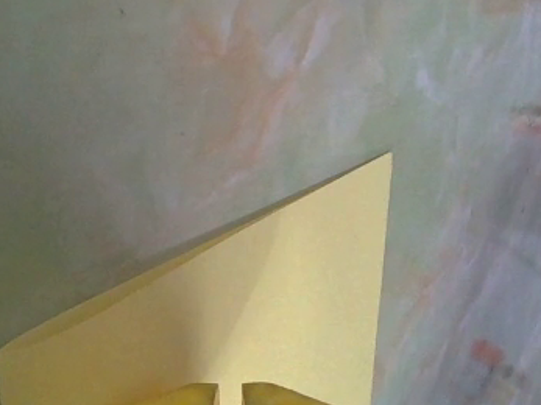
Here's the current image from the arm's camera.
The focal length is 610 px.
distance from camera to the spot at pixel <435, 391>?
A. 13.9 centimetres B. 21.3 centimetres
B. 21.3 centimetres

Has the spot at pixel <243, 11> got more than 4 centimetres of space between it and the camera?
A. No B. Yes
B. Yes

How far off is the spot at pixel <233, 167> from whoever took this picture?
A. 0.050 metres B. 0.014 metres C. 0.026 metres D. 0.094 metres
D. 0.094 metres

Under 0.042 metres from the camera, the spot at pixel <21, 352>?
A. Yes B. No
B. No

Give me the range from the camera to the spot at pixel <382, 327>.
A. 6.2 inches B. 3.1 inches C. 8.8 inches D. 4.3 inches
A. 6.2 inches

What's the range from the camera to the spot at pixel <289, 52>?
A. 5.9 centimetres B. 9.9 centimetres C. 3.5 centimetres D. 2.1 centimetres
B. 9.9 centimetres

